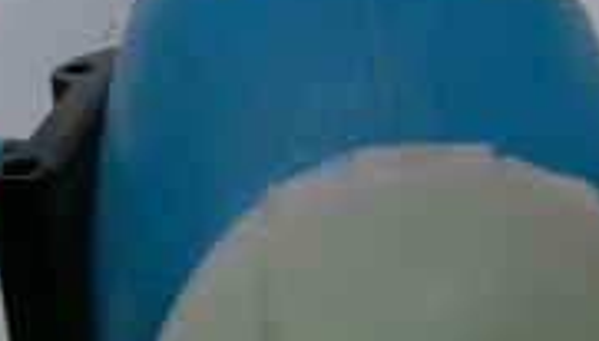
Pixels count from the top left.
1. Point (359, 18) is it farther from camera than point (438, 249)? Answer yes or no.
yes
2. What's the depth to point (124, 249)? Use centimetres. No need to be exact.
9 cm
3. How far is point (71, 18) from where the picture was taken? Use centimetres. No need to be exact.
22 cm
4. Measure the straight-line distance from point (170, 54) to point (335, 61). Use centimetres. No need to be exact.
2 cm
